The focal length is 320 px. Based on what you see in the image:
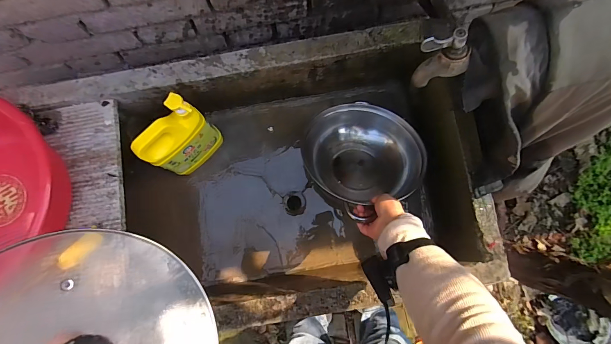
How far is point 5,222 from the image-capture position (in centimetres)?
58.8

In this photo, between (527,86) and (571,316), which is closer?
(527,86)

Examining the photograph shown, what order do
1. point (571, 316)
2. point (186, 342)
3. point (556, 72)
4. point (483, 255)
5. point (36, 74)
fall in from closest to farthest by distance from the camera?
point (556, 72)
point (186, 342)
point (483, 255)
point (36, 74)
point (571, 316)

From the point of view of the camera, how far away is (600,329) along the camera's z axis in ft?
3.89

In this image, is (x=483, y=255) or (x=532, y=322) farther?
(x=532, y=322)

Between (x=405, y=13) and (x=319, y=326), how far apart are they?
901 millimetres

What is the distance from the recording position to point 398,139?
0.71 metres

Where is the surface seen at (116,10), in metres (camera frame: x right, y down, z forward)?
(-0.354, -0.301, 0.593)

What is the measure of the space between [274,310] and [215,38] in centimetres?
59.8

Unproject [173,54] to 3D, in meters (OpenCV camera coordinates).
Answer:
(-0.308, -0.273, 0.738)

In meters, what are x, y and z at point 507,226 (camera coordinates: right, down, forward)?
(0.816, 0.219, 1.279)

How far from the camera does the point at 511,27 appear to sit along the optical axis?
0.33m

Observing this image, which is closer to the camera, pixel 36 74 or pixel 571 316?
pixel 36 74

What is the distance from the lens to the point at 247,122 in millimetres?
829

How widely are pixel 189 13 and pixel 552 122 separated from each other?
63.9cm

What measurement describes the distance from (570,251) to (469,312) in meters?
1.31

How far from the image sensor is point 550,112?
1.284ft

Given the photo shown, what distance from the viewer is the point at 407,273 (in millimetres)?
427

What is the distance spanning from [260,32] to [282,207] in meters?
0.43

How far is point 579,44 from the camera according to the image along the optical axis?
31.3 cm

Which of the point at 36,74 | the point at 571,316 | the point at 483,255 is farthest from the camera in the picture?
the point at 571,316

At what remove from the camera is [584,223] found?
1263 millimetres

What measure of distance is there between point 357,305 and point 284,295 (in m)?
0.13
